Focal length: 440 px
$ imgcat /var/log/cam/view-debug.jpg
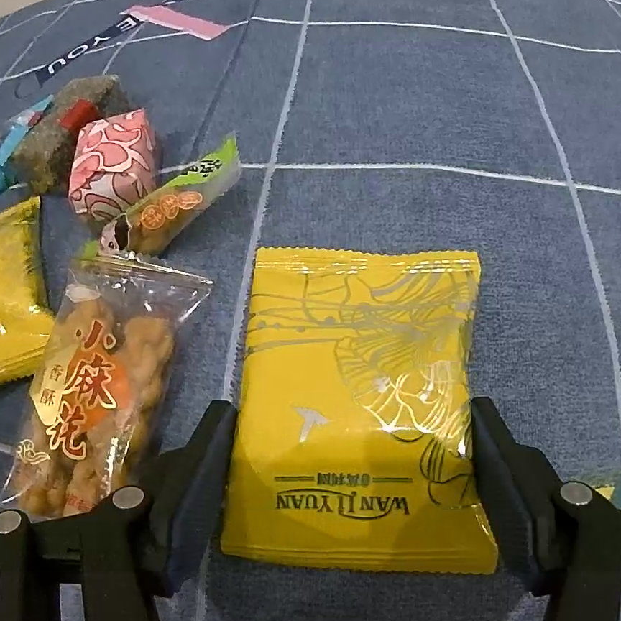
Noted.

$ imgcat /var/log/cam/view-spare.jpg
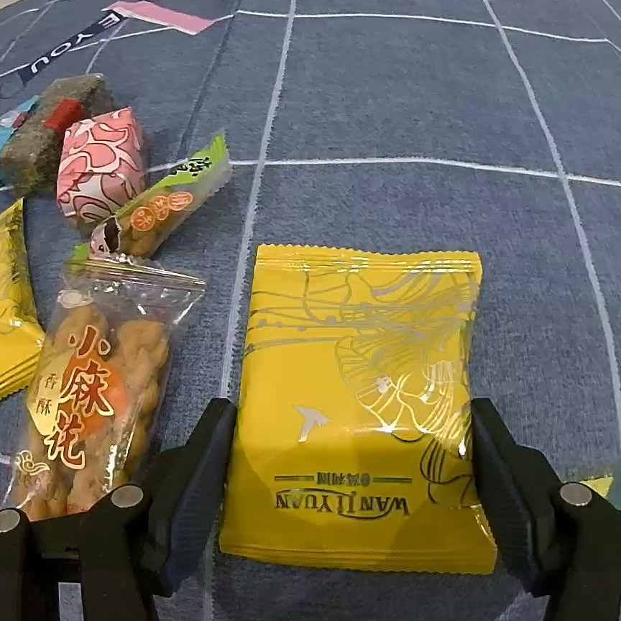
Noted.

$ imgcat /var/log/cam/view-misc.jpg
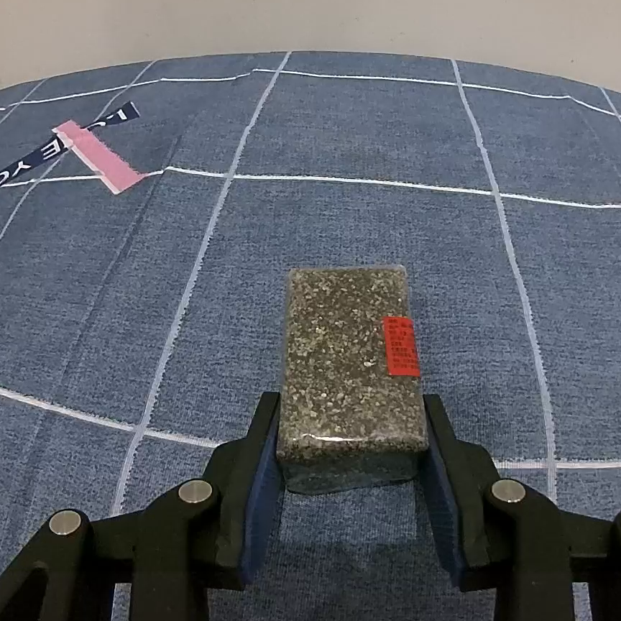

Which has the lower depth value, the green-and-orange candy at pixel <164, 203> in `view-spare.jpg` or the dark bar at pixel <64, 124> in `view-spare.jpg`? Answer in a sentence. In the comparison between the green-and-orange candy at pixel <164, 203> in `view-spare.jpg` and the dark bar at pixel <64, 124> in `view-spare.jpg`, the closer to the camera is the green-and-orange candy.
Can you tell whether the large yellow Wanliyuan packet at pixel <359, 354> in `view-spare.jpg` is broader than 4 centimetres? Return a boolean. true
